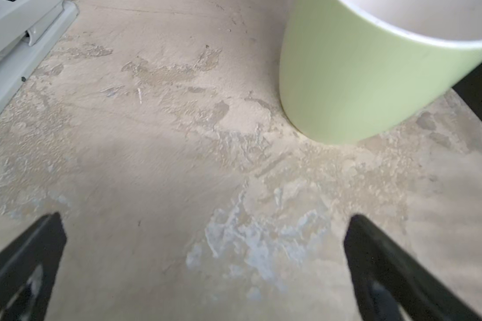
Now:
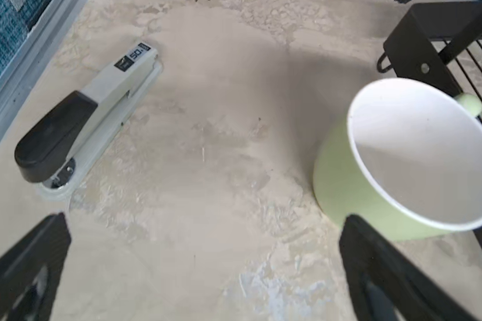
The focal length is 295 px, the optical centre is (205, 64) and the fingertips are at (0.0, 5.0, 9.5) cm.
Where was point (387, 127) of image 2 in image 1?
out of view
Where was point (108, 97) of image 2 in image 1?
out of view
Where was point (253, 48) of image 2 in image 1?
out of view
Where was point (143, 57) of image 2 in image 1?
out of view
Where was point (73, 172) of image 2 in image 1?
out of view
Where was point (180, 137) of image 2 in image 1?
[106, 83]
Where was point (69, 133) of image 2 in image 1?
out of view
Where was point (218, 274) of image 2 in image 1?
[175, 237]
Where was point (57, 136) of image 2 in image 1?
out of view
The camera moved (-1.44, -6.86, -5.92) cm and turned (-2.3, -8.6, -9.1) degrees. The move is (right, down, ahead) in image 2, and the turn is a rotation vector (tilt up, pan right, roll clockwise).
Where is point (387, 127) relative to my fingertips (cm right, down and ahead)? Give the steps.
In image 1: out of view, so can't triangulate
Estimated depth ~ 22.3 cm
Right of the camera ~ 13.9 cm
Down from the camera ~ 4.5 cm
From the fingertips = (right, down, depth) - fingertips = (13.9, 4.5, 22.3) - (0.0, 5.0, 9.5) = (13.9, -0.5, 12.8) cm
If I closed now, would that point be between the fingertips? no
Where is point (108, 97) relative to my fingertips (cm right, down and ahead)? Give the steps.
In image 1: out of view, so can't triangulate
Estimated depth ~ 24.8 cm
Right of the camera ~ -8.1 cm
Down from the camera ~ 2.6 cm
From the fingertips = (right, down, depth) - fingertips = (-8.1, 2.6, 24.8) - (0.0, 5.0, 9.5) = (-8.1, -2.4, 15.3) cm
If I closed now, would that point be between the fingertips? no
